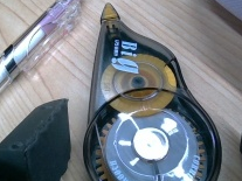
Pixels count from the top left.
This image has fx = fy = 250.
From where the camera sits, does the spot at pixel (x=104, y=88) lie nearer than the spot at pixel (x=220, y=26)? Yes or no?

yes

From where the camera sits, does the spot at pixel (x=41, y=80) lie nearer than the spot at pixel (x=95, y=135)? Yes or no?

no

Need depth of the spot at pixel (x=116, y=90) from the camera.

Around 9.2 cm.

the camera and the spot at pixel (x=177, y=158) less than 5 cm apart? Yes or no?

no

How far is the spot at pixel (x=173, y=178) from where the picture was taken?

It's about 7.6 cm away.

